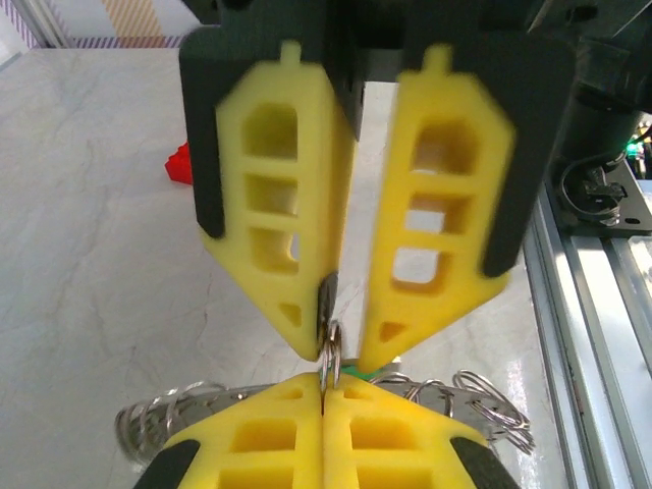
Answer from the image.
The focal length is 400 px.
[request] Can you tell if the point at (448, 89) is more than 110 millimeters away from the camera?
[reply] No.
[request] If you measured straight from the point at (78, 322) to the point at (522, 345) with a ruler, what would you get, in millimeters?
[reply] 322 millimeters.
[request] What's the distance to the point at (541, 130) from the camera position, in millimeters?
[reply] 62 millimeters.
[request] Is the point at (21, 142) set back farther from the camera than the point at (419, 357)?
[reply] Yes.
